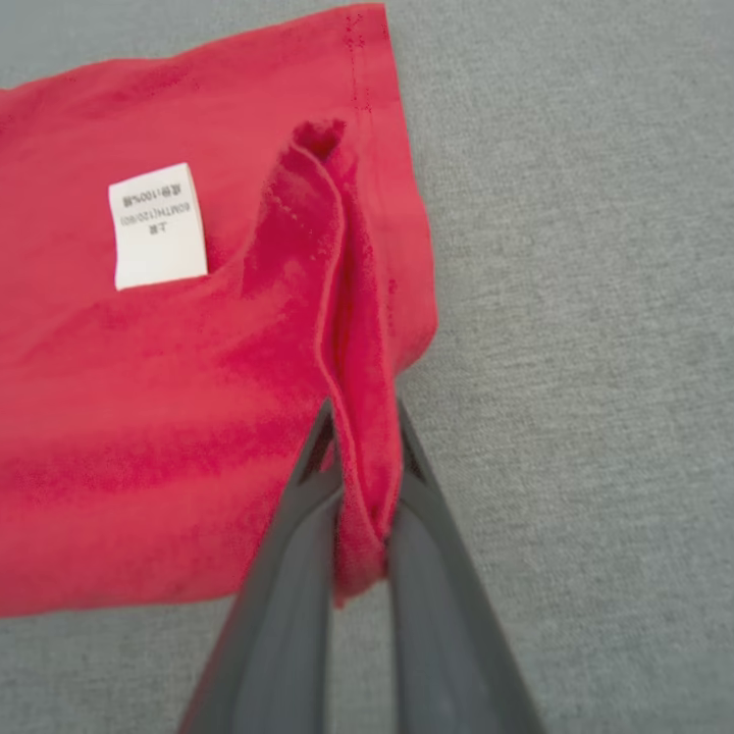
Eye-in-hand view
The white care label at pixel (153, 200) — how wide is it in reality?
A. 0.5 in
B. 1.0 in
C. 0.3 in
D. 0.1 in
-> B. 1.0 in
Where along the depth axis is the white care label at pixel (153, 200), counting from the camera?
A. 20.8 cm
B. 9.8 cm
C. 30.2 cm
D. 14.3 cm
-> D. 14.3 cm
